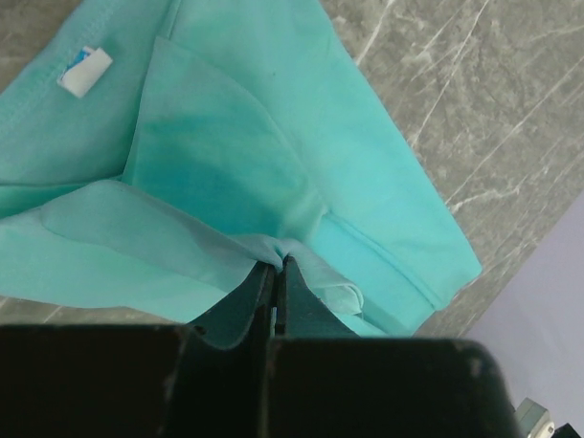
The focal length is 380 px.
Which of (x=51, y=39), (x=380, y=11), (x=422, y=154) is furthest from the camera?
(x=422, y=154)

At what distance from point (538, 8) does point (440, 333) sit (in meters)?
0.51

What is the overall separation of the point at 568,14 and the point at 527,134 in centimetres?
13.6

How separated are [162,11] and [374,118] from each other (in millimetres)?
176

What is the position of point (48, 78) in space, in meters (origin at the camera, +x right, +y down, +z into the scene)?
(-0.119, -0.069, 0.182)

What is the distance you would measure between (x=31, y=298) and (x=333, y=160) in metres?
0.23

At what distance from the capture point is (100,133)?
8.21 inches

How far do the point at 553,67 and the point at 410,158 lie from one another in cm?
23.4

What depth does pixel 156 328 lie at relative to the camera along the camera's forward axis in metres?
0.03

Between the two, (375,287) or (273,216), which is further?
(375,287)

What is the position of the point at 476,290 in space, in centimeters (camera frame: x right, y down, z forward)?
(32.4, 12.5, 65.2)

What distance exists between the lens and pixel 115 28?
187 millimetres

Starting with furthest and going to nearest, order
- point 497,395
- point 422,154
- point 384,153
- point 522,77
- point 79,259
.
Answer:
point 522,77 → point 422,154 → point 384,153 → point 79,259 → point 497,395

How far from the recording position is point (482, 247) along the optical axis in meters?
0.57

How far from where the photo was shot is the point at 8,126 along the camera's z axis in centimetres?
18.7

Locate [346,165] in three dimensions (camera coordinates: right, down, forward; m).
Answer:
(0.046, -0.045, 0.316)

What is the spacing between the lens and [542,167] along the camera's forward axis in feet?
1.78

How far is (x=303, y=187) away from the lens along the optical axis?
294 millimetres

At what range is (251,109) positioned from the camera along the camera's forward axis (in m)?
0.24

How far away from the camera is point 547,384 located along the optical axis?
66.1cm

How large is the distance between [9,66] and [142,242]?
0.10 meters

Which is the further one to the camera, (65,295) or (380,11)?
(380,11)
